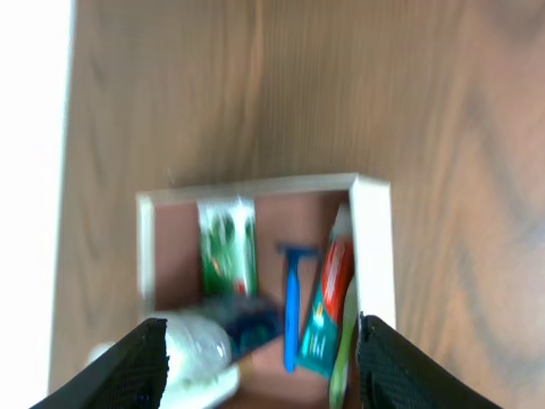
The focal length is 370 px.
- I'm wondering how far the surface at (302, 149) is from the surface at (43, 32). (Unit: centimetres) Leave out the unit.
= 43.1
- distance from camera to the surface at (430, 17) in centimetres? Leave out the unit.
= 28.9
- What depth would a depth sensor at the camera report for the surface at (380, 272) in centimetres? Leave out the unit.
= 25.8
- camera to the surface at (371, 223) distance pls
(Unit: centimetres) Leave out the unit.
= 24.4
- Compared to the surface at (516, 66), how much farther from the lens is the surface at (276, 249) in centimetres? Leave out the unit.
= 8.4
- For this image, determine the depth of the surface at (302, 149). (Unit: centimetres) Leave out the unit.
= 33.9
